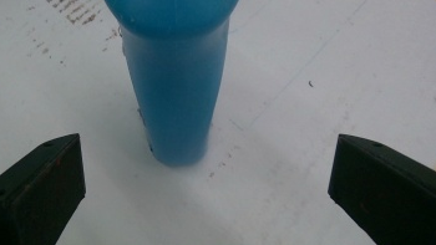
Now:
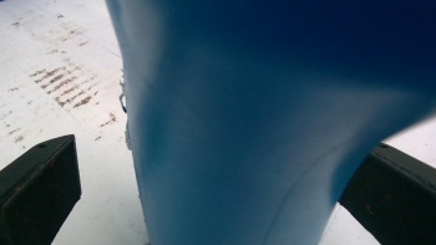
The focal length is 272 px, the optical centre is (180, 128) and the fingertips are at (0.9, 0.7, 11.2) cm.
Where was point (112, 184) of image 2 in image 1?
[118, 83]
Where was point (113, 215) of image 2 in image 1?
[120, 103]
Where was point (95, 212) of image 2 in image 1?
[107, 100]
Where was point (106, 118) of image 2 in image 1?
[109, 33]
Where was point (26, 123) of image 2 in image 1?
[48, 38]
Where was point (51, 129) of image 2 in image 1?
[68, 43]
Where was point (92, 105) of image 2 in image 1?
[97, 22]
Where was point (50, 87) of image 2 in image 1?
[60, 6]
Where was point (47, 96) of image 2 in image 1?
[60, 14]
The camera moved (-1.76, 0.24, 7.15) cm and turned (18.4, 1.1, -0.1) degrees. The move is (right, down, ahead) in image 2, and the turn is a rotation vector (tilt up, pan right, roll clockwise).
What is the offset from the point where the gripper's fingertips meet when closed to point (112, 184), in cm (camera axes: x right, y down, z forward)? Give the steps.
Same point in image 1: (118, 83)
Lens distortion: small, but the parallax is too slight for a reliable depth
Depth ~ 16.9 cm
Right of the camera = (x - centre x) * depth / focal length = (112 - 180) * 16.9 / 272 = -4.2 cm
Down from the camera = (y - centre y) * depth / focal length = (184 - 128) * 16.9 / 272 = 3.5 cm
Offset = (right, down, depth) - fingertips = (-4.2, 3.5, 16.9) - (0.9, 0.7, 11.2) = (-5.1, 2.8, 5.7) cm
Between the fingers? no
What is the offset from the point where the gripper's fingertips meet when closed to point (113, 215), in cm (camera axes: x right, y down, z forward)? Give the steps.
Same point in image 1: (120, 103)
Lens distortion: small, but the parallax is too slight for a reliable depth
Depth ~ 15.5 cm
Right of the camera = (x - centre x) * depth / focal length = (113 - 180) * 15.5 / 272 = -3.8 cm
Down from the camera = (y - centre y) * depth / focal length = (215 - 128) * 15.5 / 272 = 5.0 cm
Offset = (right, down, depth) - fingertips = (-3.8, 5.0, 15.5) - (0.9, 0.7, 11.2) = (-4.7, 4.3, 4.3) cm
Between the fingers? no
